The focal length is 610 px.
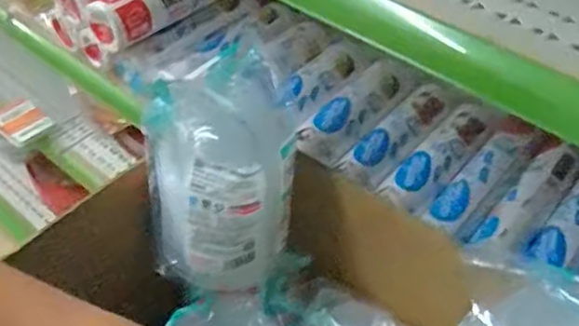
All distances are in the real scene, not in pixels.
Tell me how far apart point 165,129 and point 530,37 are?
0.921 feet

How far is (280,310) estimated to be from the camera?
0.56 meters

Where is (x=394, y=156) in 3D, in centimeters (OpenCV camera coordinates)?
(10.9, -0.7, 63.7)

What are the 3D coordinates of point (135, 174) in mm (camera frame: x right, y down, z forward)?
(-132, 10, 526)

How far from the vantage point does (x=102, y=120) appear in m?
1.16

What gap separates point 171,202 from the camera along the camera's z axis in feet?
1.67

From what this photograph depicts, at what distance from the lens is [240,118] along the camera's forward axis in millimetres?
454

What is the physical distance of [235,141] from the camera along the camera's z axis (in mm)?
457

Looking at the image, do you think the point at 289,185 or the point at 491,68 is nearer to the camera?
the point at 491,68

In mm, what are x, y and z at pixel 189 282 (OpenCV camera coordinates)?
(-90, 108, 553)

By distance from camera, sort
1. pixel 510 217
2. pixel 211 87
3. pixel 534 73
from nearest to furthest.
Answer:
pixel 534 73, pixel 211 87, pixel 510 217

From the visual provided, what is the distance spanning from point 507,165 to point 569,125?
28.0 cm

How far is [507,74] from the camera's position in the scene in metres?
0.37

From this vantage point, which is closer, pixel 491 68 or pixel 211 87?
pixel 491 68

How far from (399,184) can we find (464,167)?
0.08 m

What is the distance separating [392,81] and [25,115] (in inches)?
30.76

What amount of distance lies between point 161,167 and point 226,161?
79 millimetres

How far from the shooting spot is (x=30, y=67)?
1788mm

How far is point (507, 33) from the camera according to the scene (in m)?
0.37

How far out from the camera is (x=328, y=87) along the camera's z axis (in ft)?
2.32

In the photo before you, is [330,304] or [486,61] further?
[330,304]

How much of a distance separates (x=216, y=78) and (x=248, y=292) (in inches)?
7.64

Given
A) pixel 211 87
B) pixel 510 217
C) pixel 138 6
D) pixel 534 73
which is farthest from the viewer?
pixel 138 6
